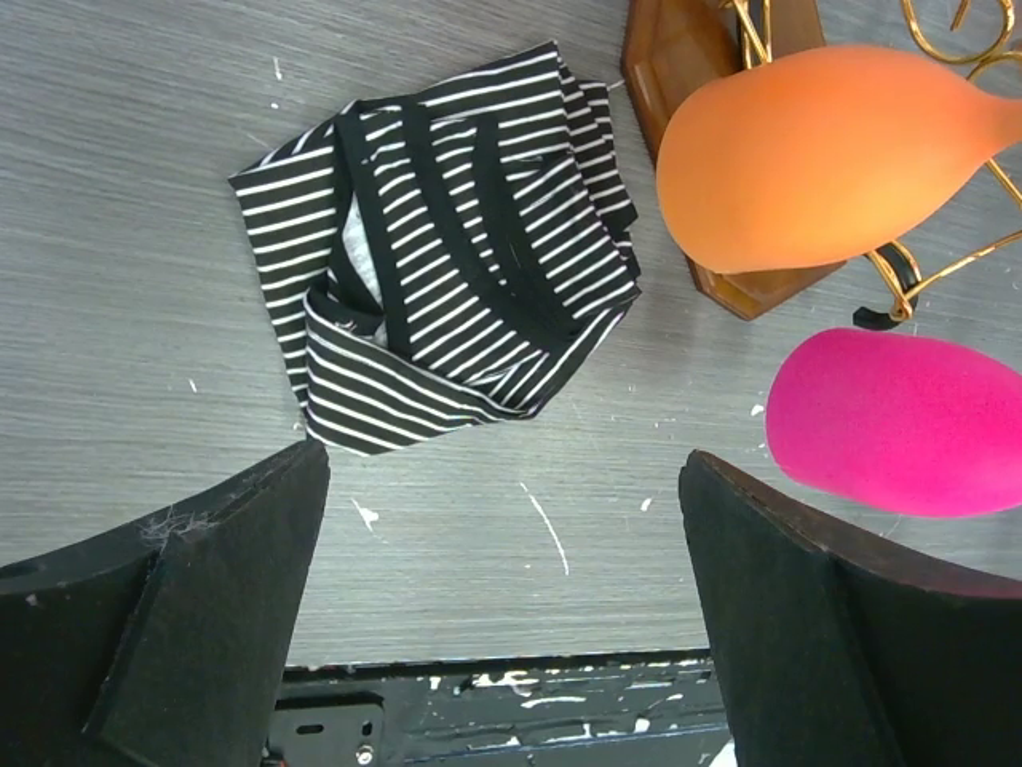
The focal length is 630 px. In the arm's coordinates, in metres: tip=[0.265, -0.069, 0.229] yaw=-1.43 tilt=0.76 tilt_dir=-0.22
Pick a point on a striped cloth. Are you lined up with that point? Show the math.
Striped cloth: at (438, 230)
Where the gripper would land, going straight down: (390, 354)
Error right in the picture ≈ 0.028 m
Error up in the picture ≈ 0.064 m
Picture right, in the arm's axes = (cos(yaw), sin(yaw)) = (cos(-1.43), sin(-1.43)) = (0.140, -0.990)
Picture up, in the arm's axes = (-sin(yaw), cos(yaw)) = (0.990, 0.140)
Move = error right * picture right + error up * picture up = 0.028 * (0.140, -0.990) + 0.064 * (0.990, 0.140) = (0.067, -0.019) m
Goal = tip + move = (0.265, -0.069) + (0.067, -0.019) = (0.332, -0.088) m
Length of the move = sqrt(0.067^2 + (-0.019)^2) = 0.070 m
Lined up (within 0.02 m)? 0.070 >= 0.02, so no
